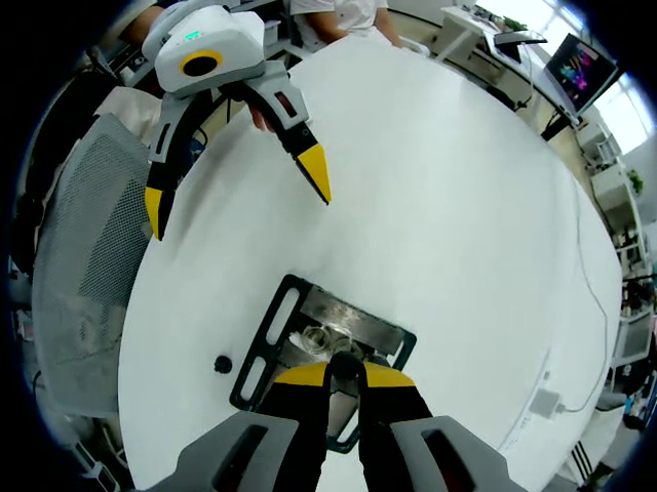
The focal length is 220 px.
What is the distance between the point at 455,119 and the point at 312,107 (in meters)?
0.213

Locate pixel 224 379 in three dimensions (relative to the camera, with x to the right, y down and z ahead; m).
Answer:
(-0.117, 0.120, 0.174)

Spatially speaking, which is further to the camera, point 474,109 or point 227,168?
point 474,109

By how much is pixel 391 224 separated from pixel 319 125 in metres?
0.150

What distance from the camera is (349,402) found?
0.155 metres

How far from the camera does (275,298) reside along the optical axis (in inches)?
7.37

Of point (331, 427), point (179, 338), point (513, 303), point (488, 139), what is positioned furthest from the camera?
point (488, 139)

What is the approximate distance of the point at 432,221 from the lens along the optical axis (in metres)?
0.214

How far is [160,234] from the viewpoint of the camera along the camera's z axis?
14.3 cm

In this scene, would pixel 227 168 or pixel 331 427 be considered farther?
pixel 227 168

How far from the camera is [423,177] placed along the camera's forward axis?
22.2cm

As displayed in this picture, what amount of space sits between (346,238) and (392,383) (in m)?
0.145

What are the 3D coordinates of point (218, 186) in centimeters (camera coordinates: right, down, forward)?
(-13.6, -8.4, 20.6)

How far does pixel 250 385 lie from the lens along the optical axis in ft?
0.571

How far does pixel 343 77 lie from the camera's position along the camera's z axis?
24.7 centimetres

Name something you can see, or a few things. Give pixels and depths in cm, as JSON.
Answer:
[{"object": "dark rubber stopper", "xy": [346, 370], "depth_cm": 11.5}, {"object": "vials", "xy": [326, 337], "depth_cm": 14.3}]

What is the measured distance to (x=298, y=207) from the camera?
20.7 cm

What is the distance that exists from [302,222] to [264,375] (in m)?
0.151
